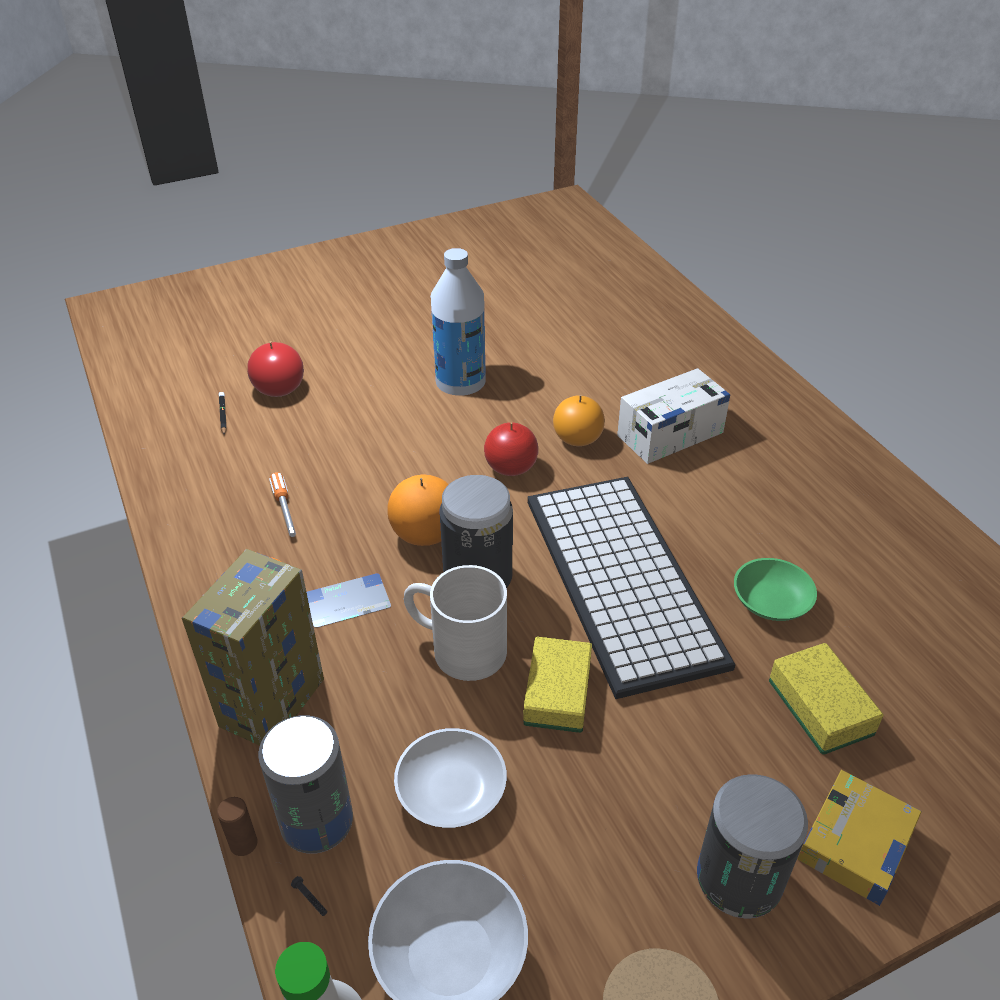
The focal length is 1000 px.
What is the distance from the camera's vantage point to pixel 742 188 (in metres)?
3.41

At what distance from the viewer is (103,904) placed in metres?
1.59

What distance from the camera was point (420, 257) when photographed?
165.4cm

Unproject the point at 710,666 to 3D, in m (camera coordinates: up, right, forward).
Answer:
(-0.169, 0.214, 1.021)

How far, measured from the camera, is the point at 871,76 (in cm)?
380.8

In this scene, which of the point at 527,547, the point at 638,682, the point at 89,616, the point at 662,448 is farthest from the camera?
the point at 89,616

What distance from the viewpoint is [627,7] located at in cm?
381.5

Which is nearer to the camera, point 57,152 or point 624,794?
point 624,794

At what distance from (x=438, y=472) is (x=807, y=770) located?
56.4 centimetres

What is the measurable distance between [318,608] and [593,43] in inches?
136.17

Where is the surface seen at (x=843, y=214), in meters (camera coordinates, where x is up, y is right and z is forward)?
(0.931, 1.120, 3.272)

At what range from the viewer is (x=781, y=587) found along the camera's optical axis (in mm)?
1112

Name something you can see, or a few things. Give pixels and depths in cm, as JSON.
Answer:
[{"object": "box", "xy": [860, 837], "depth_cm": 86.8}, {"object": "screwdriver", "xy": [282, 498], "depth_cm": 121.0}]

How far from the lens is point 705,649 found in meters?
1.03

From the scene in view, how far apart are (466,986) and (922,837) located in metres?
0.42

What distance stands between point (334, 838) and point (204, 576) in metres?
0.38

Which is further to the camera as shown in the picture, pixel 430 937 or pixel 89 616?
pixel 89 616

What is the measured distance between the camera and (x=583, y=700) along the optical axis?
0.97m
